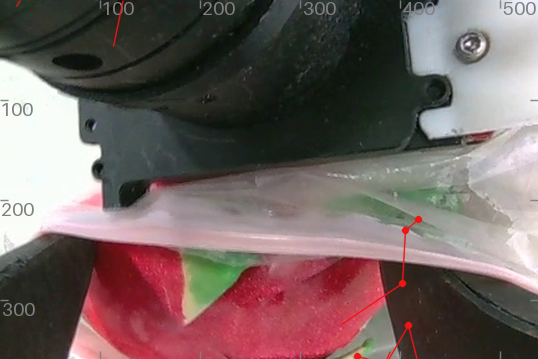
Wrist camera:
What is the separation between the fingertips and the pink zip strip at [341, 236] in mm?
Approximately 45 millimeters.
